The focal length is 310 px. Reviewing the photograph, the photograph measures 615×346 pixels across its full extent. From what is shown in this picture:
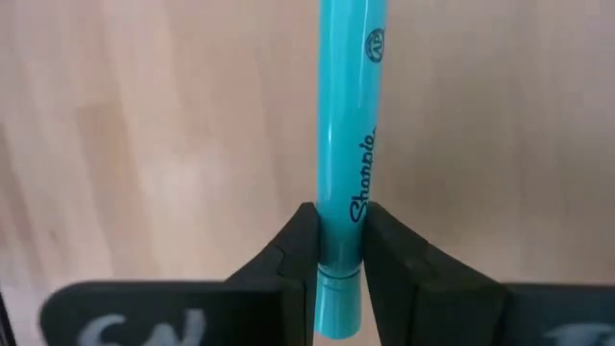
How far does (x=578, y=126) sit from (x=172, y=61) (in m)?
0.168

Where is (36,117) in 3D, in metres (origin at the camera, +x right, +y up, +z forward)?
(-0.187, 0.037, 0.213)

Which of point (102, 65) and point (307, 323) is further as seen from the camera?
point (102, 65)

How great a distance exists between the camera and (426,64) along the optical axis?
4.28 inches

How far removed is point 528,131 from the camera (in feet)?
0.328

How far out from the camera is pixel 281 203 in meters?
0.143

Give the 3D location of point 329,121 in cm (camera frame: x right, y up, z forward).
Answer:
(0.6, 1.4, 8.7)

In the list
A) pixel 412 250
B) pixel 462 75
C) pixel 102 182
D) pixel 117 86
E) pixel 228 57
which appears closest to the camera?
pixel 412 250

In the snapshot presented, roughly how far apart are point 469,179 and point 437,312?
70 millimetres

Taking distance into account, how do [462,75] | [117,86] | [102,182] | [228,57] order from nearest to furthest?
[462,75], [228,57], [117,86], [102,182]

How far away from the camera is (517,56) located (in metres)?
0.098

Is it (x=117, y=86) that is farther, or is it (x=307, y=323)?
(x=117, y=86)

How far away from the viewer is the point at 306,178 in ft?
0.446

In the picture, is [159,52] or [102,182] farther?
[102,182]

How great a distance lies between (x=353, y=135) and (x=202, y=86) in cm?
9.6

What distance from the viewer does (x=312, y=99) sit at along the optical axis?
12.8 centimetres

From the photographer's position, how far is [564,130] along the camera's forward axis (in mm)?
96

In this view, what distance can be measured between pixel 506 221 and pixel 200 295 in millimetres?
109

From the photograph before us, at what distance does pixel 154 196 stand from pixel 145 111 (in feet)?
0.159

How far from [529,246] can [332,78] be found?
0.089 meters

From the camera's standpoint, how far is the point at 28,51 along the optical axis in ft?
0.669

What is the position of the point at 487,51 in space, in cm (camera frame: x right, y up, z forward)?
(5.9, 3.9, 10.1)

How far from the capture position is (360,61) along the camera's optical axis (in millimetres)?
82
